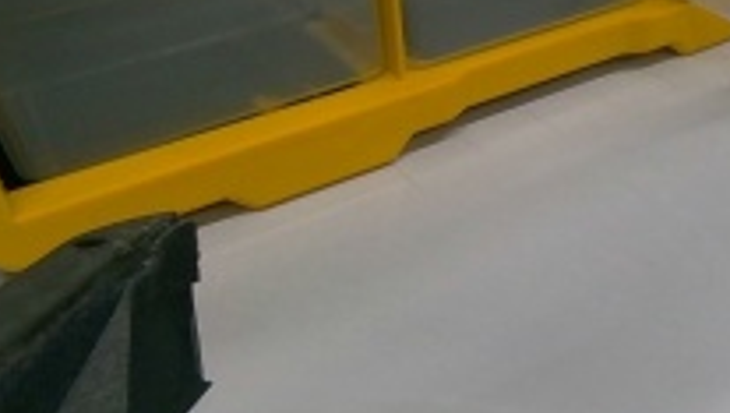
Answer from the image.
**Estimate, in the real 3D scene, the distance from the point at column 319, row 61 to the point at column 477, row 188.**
~6.5 cm.

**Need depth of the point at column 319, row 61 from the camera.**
~24.8 cm.

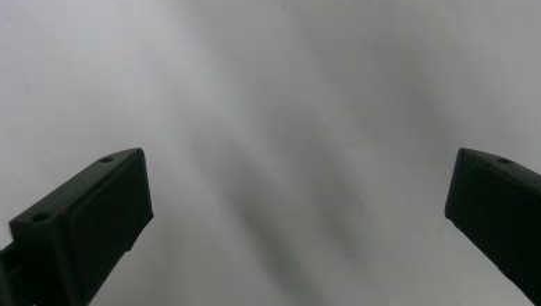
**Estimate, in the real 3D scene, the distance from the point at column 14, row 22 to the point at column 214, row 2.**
~8.6 cm.

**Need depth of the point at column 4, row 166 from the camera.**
~13.8 cm.

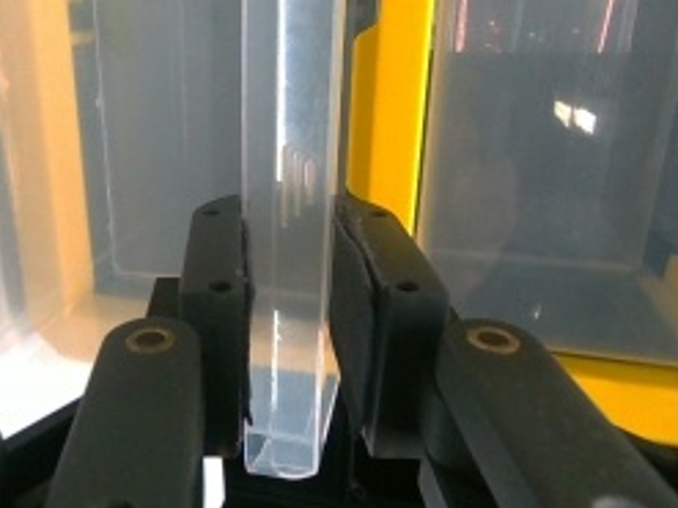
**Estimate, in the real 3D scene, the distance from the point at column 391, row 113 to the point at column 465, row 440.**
~9.2 cm.

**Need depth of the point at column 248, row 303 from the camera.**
~8.5 cm.

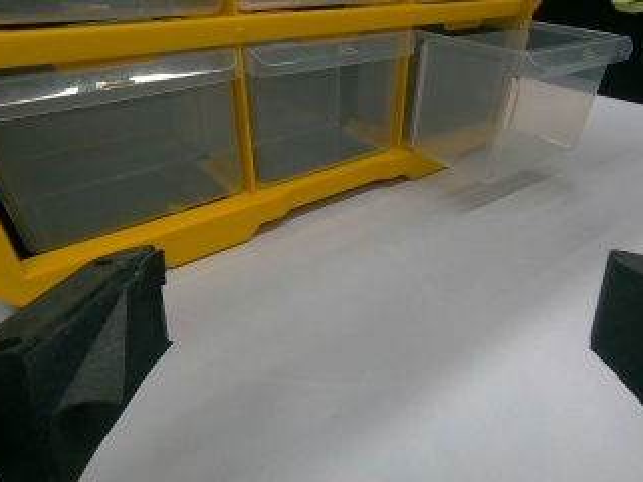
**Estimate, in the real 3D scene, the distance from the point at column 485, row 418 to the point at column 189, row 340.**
~12.9 cm.

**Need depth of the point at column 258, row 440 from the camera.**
~15.7 cm.

